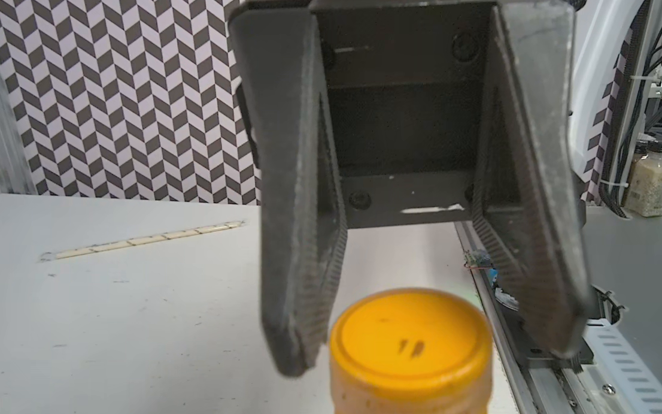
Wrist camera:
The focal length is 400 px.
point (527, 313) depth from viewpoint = 7 cm
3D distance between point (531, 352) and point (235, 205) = 46 cm
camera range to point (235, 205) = 65 cm
